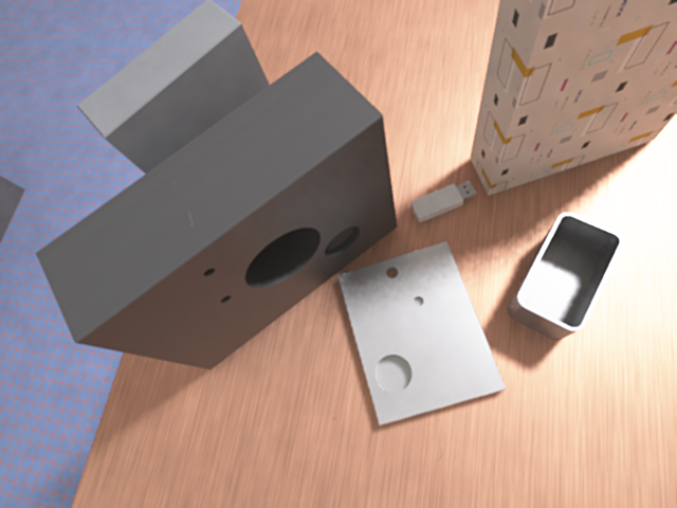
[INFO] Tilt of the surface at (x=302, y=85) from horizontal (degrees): 0°
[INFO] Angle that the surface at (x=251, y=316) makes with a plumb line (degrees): 0°
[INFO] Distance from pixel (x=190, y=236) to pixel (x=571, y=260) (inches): 10 inches
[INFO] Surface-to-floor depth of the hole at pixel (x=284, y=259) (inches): 1 inch
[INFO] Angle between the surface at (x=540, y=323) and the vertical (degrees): 0°
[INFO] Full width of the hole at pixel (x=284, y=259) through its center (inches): 2 inches
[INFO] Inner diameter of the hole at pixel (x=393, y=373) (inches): 1 inch
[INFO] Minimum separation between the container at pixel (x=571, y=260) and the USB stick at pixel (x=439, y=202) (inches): 2 inches
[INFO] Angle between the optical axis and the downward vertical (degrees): 23°
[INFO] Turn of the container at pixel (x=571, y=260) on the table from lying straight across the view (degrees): 58°
